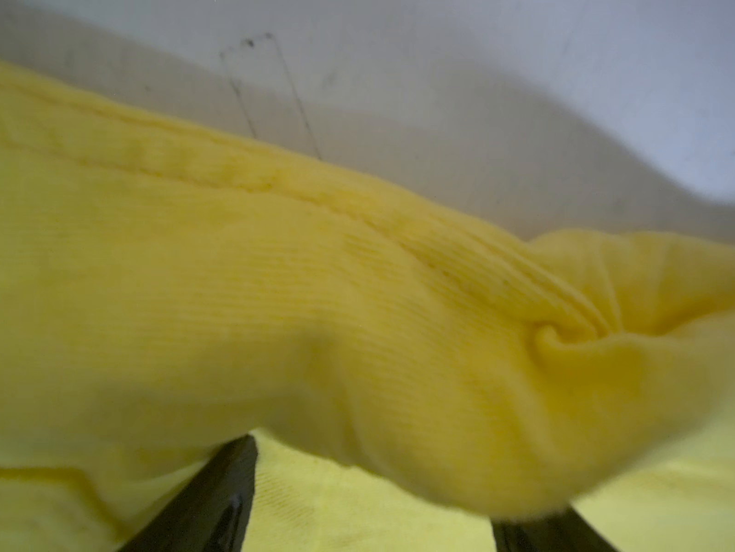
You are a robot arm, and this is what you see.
Along the camera's viewing axis, point (494, 107) is 7.1cm out.
Measured from the camera, point (669, 209) is 8.3cm away.
When point (132, 100) and point (672, 524) are compared by camera distance, the farther is point (672, 524).
The camera sees point (589, 77) at a depth of 7.0cm.
The range from the camera to point (455, 125) is 7.1cm.
